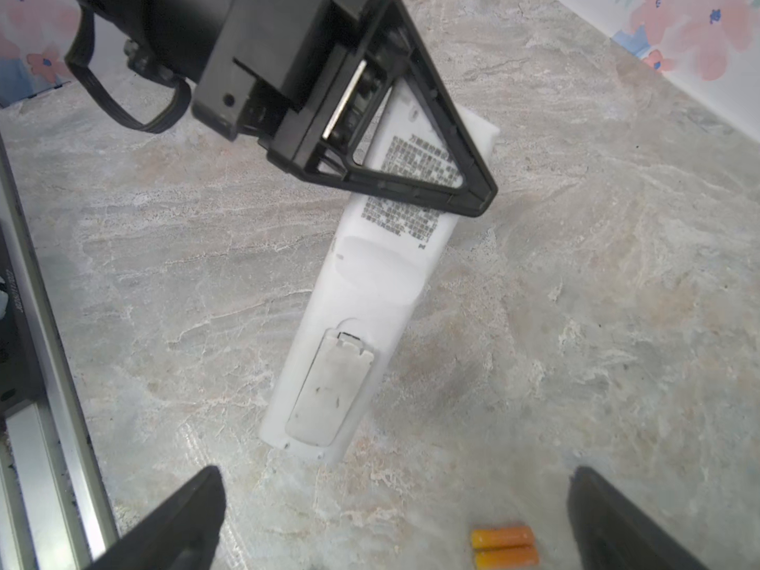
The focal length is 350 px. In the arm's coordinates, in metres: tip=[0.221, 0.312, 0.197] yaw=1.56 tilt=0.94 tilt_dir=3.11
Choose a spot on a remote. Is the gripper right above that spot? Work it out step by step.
Remote: pixel (357, 308)
Where the gripper would land: (385, 480)
Gap right in the picture ~ -0.016 m
Gap up in the picture ~ 0.067 m
Picture right, in the arm's axes = (cos(yaw), sin(yaw)) = (cos(1.56), sin(1.56)) = (0.011, 1.000)
Picture up, in the arm's axes = (-sin(yaw), cos(yaw)) = (-1.000, 0.011)
Move = gap right * picture right + gap up * picture up = -0.016 * (0.011, 1.000) + 0.067 * (-1.000, 0.011) = (-0.067, -0.015) m
New position = tip + move = (0.221, 0.312) + (-0.067, -0.015) = (0.154, 0.297) m
Length of the move = sqrt((-0.067)**2 + (-0.015)**2) = 0.069 m
Lined up (within 0.02 m)? 0.069 >= 0.02, so no
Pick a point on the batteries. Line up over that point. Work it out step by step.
Batteries: pixel (503, 547)
Where the gripper would land: (385, 480)
Gap right in the picture ~ 0.080 m
Gap up in the picture ~ -0.039 m
Picture right, in the arm's axes = (cos(yaw), sin(yaw)) = (cos(1.56), sin(1.56)) = (0.011, 1.000)
Picture up, in the arm's axes = (-sin(yaw), cos(yaw)) = (-1.000, 0.011)
Move = gap right * picture right + gap up * picture up = 0.080 * (0.011, 1.000) + (-0.039) * (-1.000, 0.011) = (0.040, 0.080) m
New position = tip + move = (0.221, 0.312) + (0.040, 0.080) = (0.261, 0.392) m
Length of the move = sqrt(0.040**2 + 0.080**2) = 0.089 m
Lined up before the move (within 0.02 m)? 0.089 >= 0.02, so no
